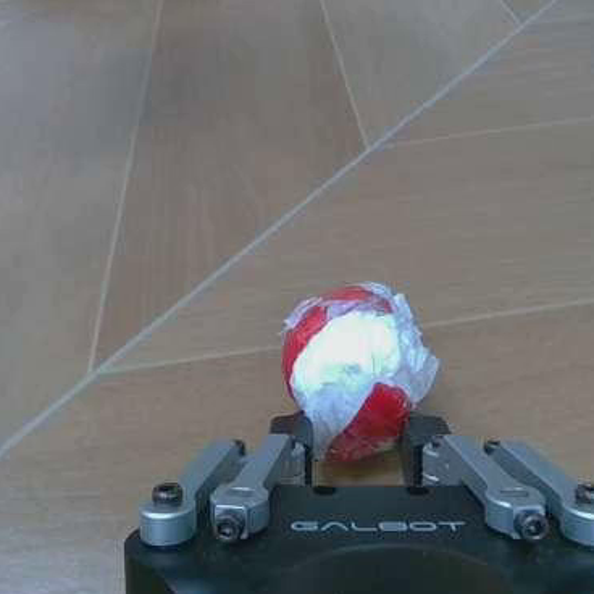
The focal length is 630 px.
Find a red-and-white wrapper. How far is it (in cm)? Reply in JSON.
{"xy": [357, 362], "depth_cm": 19.1}
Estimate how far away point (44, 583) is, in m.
0.204
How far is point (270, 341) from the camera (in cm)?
27.0
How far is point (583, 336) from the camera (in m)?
0.255
